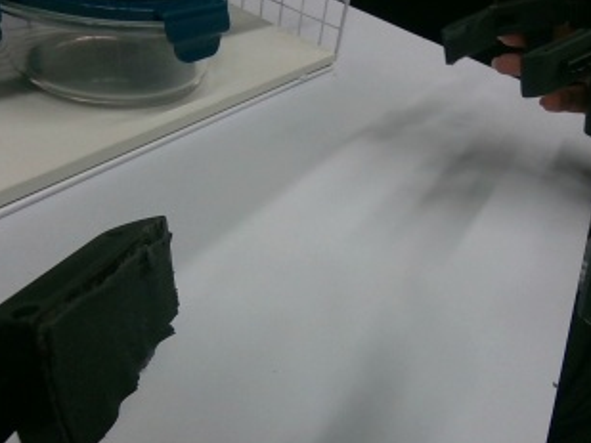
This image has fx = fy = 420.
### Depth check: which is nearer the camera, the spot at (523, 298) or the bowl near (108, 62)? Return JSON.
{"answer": "spot at (523, 298)"}

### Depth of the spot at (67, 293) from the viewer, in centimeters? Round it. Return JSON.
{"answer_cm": 7}

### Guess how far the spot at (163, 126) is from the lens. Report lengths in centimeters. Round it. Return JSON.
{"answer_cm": 28}

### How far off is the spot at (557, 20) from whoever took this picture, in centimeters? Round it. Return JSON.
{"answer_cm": 25}

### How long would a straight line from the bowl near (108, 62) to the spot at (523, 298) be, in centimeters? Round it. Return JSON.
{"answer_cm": 29}

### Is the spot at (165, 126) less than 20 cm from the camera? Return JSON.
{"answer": false}

